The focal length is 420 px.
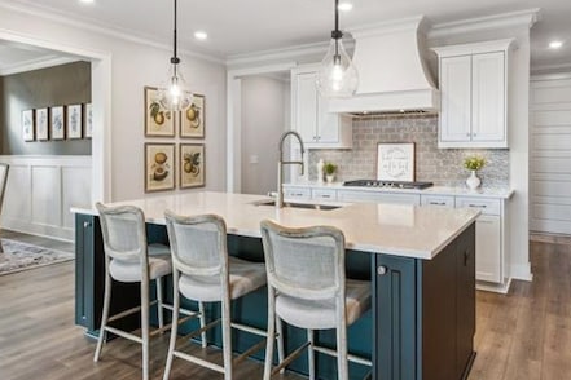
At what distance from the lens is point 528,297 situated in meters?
3.62

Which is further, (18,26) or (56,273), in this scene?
(56,273)

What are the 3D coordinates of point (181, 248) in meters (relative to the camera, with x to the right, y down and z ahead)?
(-0.54, 0.30, 2.31)

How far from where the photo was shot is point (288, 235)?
182 centimetres

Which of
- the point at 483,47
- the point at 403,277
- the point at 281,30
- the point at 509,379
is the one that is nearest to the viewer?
the point at 403,277

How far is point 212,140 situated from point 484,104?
369cm

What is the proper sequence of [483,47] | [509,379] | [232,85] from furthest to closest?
[232,85]
[483,47]
[509,379]

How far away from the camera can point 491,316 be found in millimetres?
3273

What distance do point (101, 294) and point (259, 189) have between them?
4.32m

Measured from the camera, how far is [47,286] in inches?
168

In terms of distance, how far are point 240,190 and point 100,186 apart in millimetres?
2091

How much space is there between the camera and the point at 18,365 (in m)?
2.75

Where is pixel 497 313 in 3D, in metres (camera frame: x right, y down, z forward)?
(1.70, 0.99, 3.32)

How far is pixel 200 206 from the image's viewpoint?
2.98m

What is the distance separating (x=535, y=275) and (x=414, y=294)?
3259mm

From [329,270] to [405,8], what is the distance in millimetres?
3028

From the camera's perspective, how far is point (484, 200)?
373 cm

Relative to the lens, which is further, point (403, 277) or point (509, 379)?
point (509, 379)

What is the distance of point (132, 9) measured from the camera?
4124 mm

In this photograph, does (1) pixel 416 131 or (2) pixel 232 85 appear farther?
(2) pixel 232 85

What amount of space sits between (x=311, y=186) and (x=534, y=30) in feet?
9.89

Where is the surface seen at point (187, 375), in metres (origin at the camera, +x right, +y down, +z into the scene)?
(-0.55, 1.06, 2.57)

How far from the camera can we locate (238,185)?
20.7 ft
